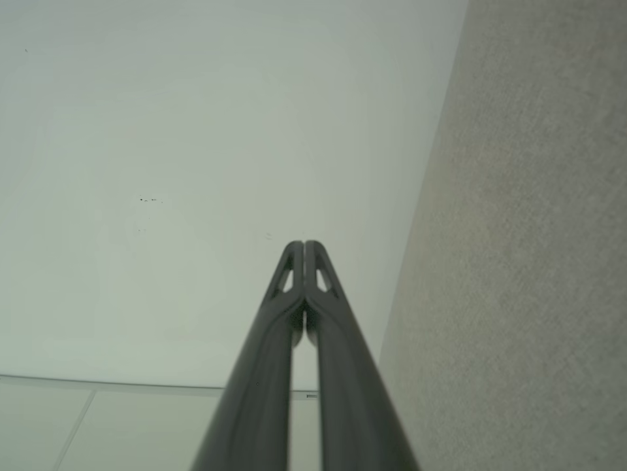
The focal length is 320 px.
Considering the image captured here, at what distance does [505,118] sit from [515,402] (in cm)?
19.4

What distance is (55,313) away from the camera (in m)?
0.907

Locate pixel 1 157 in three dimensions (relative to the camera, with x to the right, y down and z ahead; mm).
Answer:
(-647, -161, 612)

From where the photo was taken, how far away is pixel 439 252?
1.117 ft

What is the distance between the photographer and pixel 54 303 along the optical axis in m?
0.880

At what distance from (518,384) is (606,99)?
0.566 feet

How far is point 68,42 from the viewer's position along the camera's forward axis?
489 millimetres

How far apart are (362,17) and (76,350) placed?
1256 millimetres

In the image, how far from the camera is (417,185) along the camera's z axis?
62.7 cm

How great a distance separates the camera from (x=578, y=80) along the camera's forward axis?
16.3 centimetres

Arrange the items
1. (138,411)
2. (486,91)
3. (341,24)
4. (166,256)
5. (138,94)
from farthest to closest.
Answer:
(138,411)
(166,256)
(138,94)
(341,24)
(486,91)

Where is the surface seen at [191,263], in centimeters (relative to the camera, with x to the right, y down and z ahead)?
(-30.0, 6.8, 77.4)

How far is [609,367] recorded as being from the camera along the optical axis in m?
0.148

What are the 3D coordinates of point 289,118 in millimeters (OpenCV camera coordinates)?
(-43, -206, 558)

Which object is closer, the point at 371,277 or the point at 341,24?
the point at 341,24

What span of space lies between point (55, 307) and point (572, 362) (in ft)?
3.784

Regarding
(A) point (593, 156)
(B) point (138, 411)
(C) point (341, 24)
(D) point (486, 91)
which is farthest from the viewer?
(B) point (138, 411)

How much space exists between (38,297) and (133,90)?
28.52 inches

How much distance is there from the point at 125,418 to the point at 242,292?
504 millimetres

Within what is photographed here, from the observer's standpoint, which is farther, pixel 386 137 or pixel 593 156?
pixel 386 137

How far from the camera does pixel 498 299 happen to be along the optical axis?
233 mm

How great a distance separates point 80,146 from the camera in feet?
1.963

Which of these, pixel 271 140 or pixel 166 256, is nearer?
pixel 271 140
